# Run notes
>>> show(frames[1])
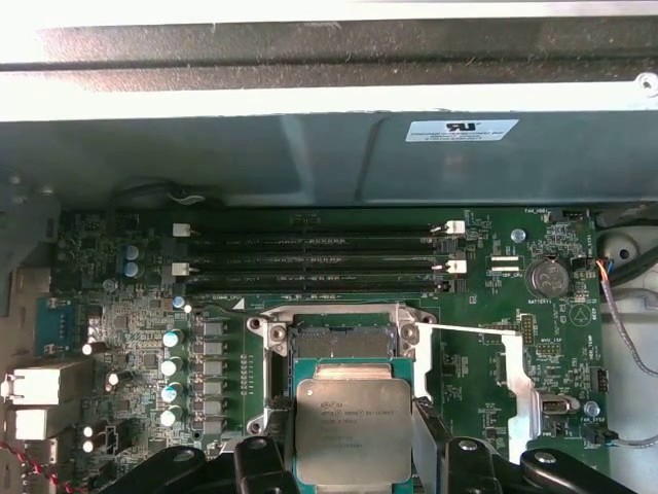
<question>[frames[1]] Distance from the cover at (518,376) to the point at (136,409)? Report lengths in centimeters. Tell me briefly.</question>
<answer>19.4 centimeters or so.</answer>
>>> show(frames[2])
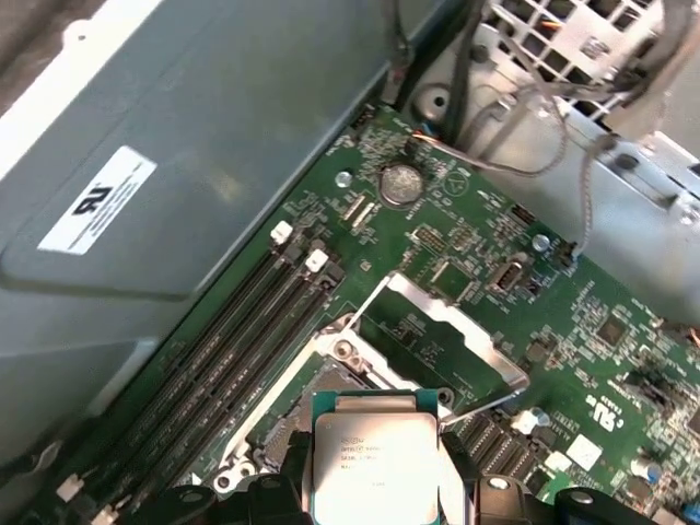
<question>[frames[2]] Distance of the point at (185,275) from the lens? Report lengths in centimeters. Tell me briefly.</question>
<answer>17.9 centimeters.</answer>
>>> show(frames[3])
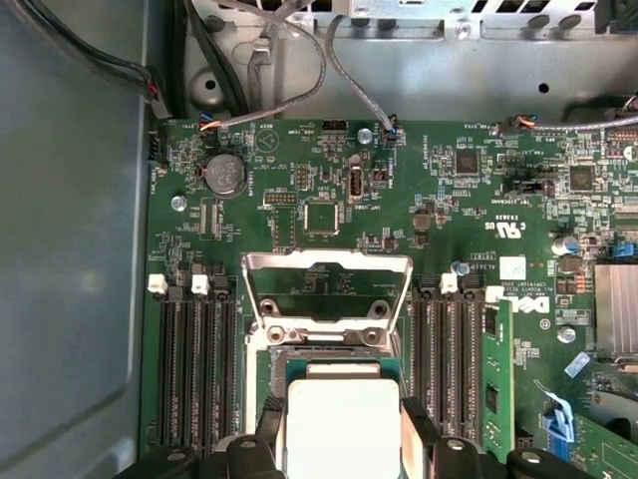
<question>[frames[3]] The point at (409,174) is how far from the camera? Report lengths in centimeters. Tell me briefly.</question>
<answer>Roughly 20.0 centimeters.</answer>
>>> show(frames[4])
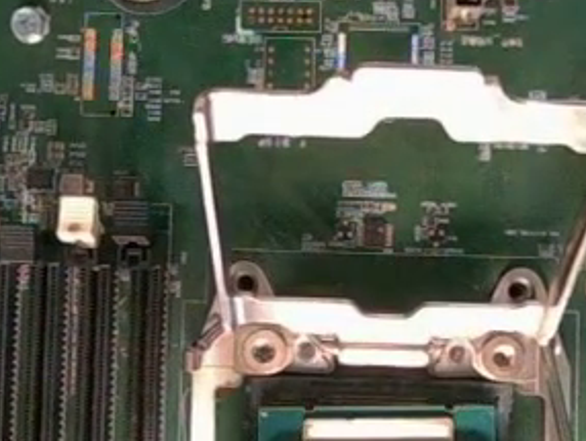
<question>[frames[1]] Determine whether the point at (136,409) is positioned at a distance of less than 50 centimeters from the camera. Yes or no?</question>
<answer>yes</answer>
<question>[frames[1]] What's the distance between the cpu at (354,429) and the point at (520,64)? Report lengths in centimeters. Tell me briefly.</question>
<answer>Straight line: 12.3 centimeters.</answer>
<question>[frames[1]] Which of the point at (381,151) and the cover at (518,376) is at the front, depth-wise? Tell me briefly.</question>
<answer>Pretty sure it's the point at (381,151).</answer>
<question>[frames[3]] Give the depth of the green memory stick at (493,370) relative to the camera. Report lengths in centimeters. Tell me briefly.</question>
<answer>Roughly 17.6 centimeters from the viewpoint.</answer>
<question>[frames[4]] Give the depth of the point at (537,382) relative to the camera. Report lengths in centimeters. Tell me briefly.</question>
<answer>Around 16.1 centimeters.</answer>
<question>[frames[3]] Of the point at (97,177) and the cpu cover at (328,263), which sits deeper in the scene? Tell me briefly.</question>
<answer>It's the cpu cover at (328,263).</answer>
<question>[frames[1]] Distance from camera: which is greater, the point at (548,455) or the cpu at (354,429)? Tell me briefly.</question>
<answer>The cpu at (354,429) is deeper.</answer>
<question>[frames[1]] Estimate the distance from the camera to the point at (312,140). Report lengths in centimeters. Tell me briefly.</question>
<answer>The camera is 13.0 centimeters from the point at (312,140).</answer>
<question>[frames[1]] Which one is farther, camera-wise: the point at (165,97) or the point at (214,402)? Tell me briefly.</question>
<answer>It would be the point at (214,402).</answer>
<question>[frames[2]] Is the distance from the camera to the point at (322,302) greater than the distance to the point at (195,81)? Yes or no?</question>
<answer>yes</answer>
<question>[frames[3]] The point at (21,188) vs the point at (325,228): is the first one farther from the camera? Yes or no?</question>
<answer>no</answer>
